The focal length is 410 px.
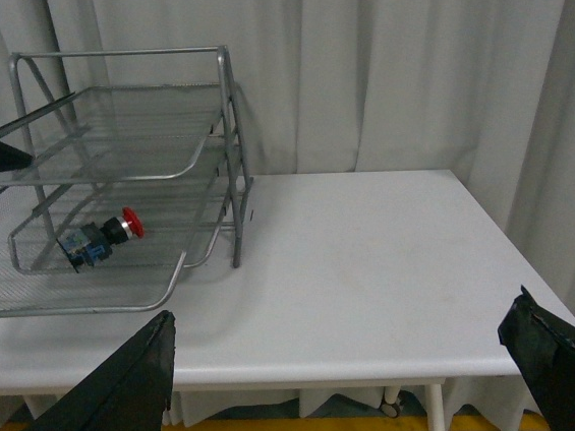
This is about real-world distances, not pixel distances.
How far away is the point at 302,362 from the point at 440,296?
188 mm

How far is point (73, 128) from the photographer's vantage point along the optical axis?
626mm

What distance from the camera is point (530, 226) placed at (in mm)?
795

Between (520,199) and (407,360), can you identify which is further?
(520,199)

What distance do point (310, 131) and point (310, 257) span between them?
0.260m

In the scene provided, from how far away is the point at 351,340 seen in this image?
423 millimetres

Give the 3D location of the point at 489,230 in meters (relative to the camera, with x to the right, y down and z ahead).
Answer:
(0.302, 0.022, 0.602)

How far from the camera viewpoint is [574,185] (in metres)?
0.695

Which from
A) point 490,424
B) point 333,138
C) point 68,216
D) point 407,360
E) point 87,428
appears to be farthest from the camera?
point 490,424

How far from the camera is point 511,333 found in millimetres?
97

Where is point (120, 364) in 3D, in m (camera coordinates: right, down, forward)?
(-0.033, 0.029, 0.079)

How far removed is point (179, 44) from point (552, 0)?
1.785 feet

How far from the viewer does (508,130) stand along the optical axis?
26.28 inches

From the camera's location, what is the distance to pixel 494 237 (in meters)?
0.586

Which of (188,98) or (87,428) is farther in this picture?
(188,98)

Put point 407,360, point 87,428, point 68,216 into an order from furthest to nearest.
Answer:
point 68,216
point 407,360
point 87,428

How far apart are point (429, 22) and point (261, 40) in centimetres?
26.0

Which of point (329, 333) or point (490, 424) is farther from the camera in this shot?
point (490, 424)

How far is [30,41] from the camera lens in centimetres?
61.7

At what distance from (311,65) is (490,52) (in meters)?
0.282

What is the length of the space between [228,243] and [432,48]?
0.440 m

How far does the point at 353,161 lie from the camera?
74.2 cm

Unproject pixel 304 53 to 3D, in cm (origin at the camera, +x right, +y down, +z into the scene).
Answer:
(2.7, -25.3, 63.4)
